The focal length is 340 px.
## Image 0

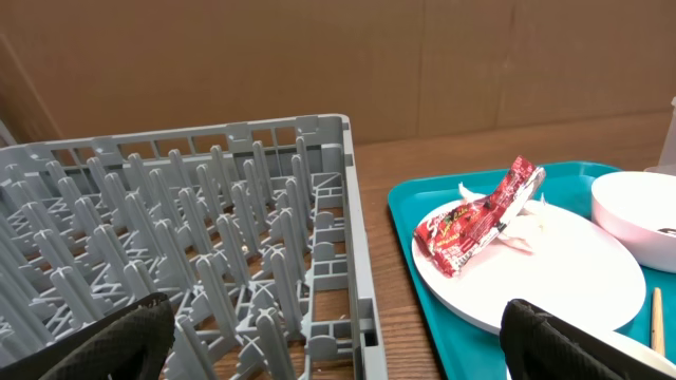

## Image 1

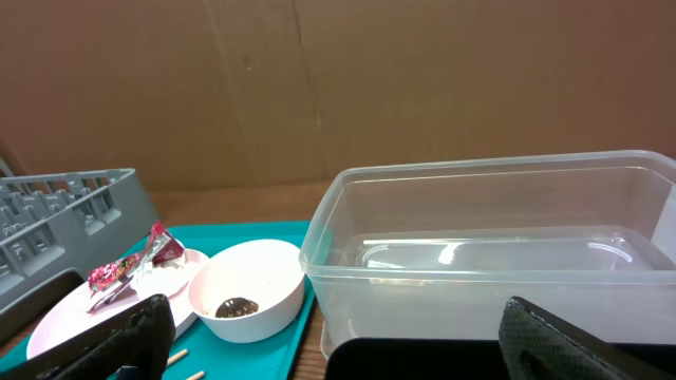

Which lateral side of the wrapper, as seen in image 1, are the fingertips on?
right
